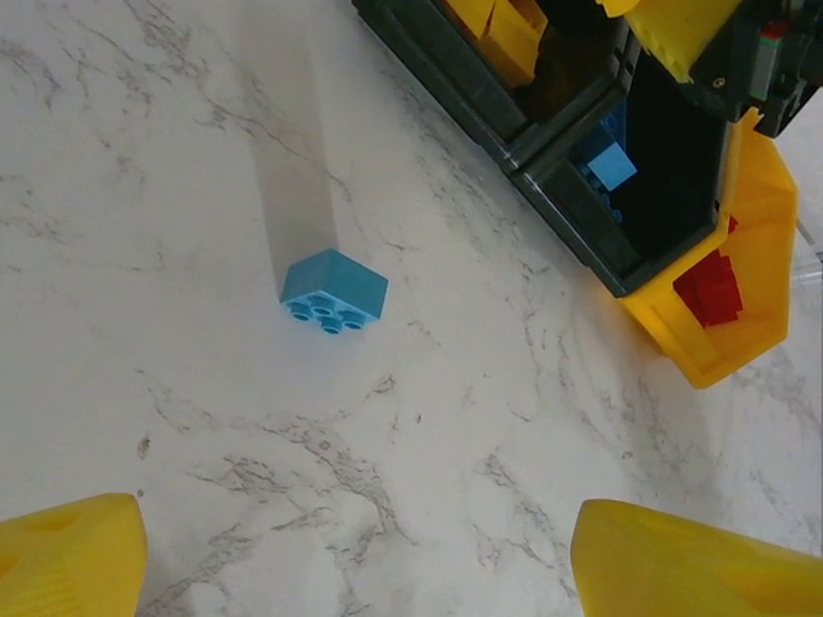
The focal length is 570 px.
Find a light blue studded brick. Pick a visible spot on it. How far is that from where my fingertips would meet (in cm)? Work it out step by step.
Where the fingertips would meet: pixel (359, 526), depth ≈ 9.5 cm
Light blue studded brick: pixel (334, 290), depth ≈ 22.5 cm
Ahead = object depth - fingertip depth = 22.5 - 9.5 = 13.0 cm
Right of the fingertips ≈ -0.9 cm
Down from the fingertips ≈ -5.2 cm
Distance = √(ahead² + right² + down²) = √(13.0² + (-0.9)² + (-5.2)²) = 14.0 cm
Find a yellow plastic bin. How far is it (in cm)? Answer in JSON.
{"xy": [765, 249], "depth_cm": 43.6}
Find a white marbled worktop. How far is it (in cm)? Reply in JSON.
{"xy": [78, 190], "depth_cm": 20.2}
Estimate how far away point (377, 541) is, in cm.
26.4
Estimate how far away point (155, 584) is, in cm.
20.3
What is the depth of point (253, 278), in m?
0.24
